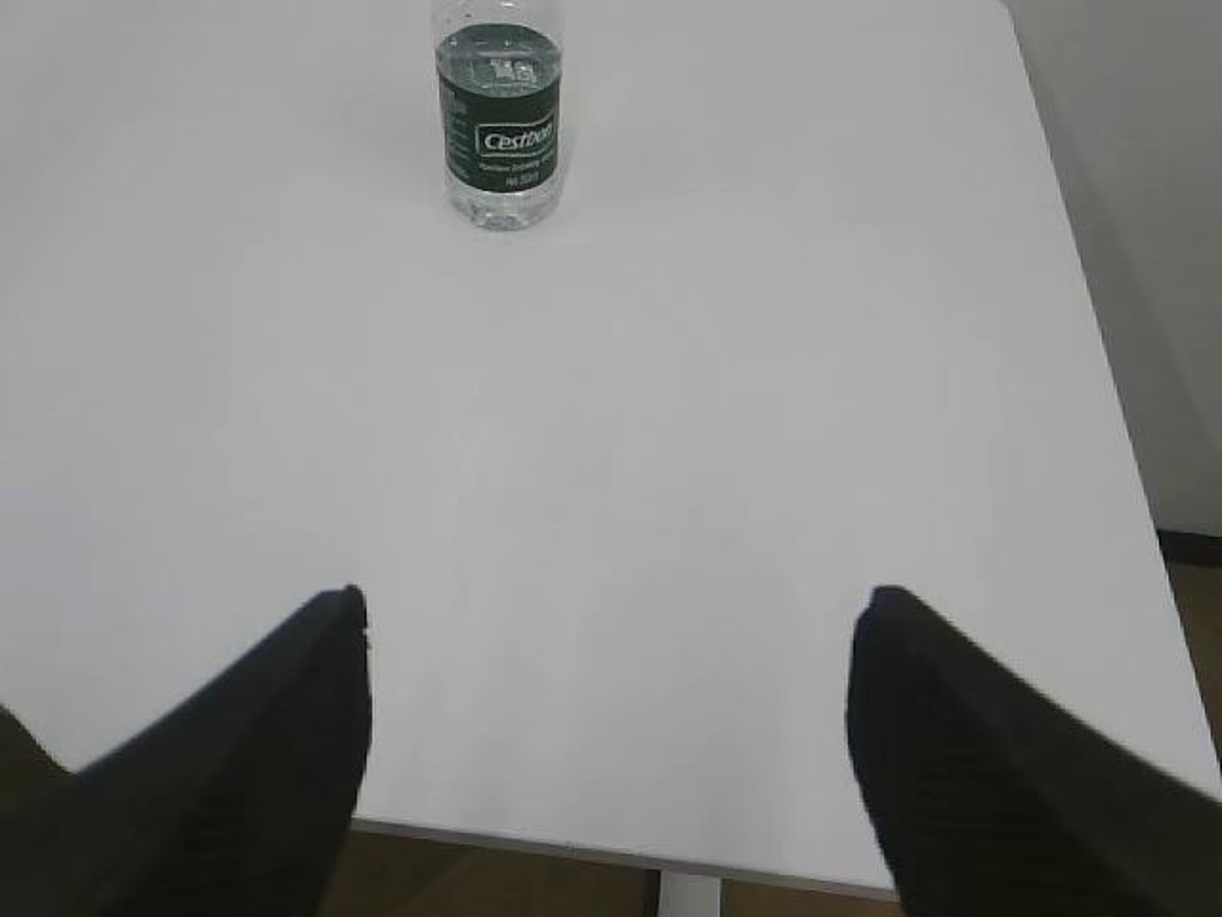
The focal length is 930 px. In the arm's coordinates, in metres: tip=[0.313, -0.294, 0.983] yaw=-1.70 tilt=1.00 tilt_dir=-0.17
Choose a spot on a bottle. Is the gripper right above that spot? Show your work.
Bottle: at (499, 46)
Where the gripper would land: (551, 867)
Error right in the picture ~ -0.031 m
Error up in the picture ~ 0.317 m
Picture right, in the arm's axes = (cos(yaw), sin(yaw)) = (cos(-1.70), sin(-1.70)) = (-0.129, -0.992)
Picture up, in the arm's axes = (-sin(yaw), cos(yaw)) = (0.992, -0.129)
Move = error right * picture right + error up * picture up = -0.031 * (-0.129, -0.992) + 0.317 * (0.992, -0.129) = (0.318, -0.010) m
Goal = tip + move = (0.313, -0.294) + (0.318, -0.010) = (0.631, -0.304) m
Distance to move = sqrt(0.318**2 + (-0.010)**2) = 0.318 m
Lined up (within 0.02 m)? 0.318 >= 0.02, so no
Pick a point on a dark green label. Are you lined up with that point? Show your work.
Dark green label: at (503, 142)
Where the gripper would land: (551, 867)
Error right in the picture ~ -0.030 m
Error up in the picture ~ 0.307 m
Picture right, in the arm's axes = (cos(yaw), sin(yaw)) = (cos(-1.70), sin(-1.70)) = (-0.129, -0.992)
Picture up, in the arm's axes = (-sin(yaw), cos(yaw)) = (0.992, -0.129)
Move = error right * picture right + error up * picture up = -0.030 * (-0.129, -0.992) + 0.307 * (0.992, -0.129) = (0.308, -0.010) m
Goal = tip + move = (0.313, -0.294) + (0.308, -0.010) = (0.621, -0.304) m
Distance to move = sqrt(0.308**2 + (-0.010)**2) = 0.308 m
Lined up (within 0.02 m)? 0.308 >= 0.02, so no
